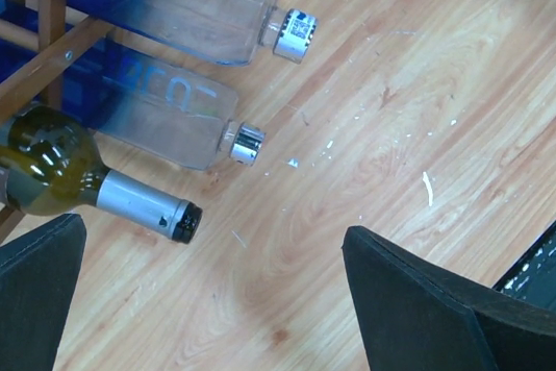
Q1. If the wine bottle @ [39, 171] and the blue-tinted bottle @ [146, 101] were swept rightward together in the camera's view, which of the blue-tinted bottle @ [146, 101] or the wine bottle @ [39, 171] would be at the back, liable to be bumped from behind?
A1. The wine bottle.

Q2. Suppose the blue-tinted bottle @ [146, 101] stays put and the wine bottle @ [39, 171] gets nudged toward it. Seen from the camera, does the wine bottle @ [39, 171] slide right or left?
A2. Right.

Q3. With pixel rows counted downward from the top edge, which has the smaller row number, the blue-tinted bottle @ [146, 101] or the wine bottle @ [39, 171]?
A3. The blue-tinted bottle.

